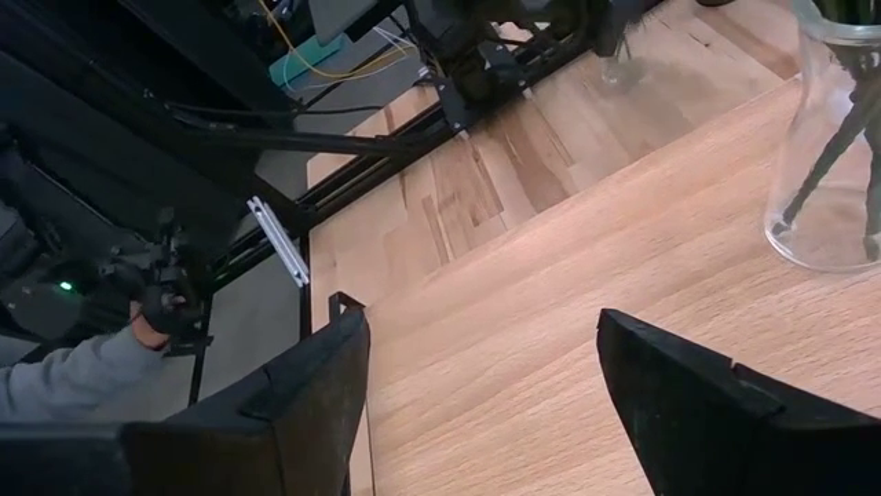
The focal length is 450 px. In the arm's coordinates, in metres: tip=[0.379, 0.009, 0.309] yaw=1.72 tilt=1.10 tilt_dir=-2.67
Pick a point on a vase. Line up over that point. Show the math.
Vase: pixel (833, 152)
Spot straight below the gripper: (652, 456)
Error right in the image ≈ 0.109 m
Error up in the image ≈ 0.085 m
Image right, in the arm's axes = (cos(yaw), sin(yaw)) = (cos(1.72), sin(1.72)) = (-0.149, 0.989)
Image up, in the arm's axes = (-sin(yaw), cos(yaw)) = (-0.989, -0.149)
Move = error right · image right + error up · image up = 0.109 · (-0.149, 0.989) + 0.085 · (-0.989, -0.149) = (-0.100, 0.095) m
New position = tip + move = (0.379, 0.009) + (-0.100, 0.095) = (0.279, 0.104) m
Length of the move = √((-0.100)² + 0.095²) = 0.138 m
Already lined up (within 0.02 m)? 0.138 ≥ 0.02, so no
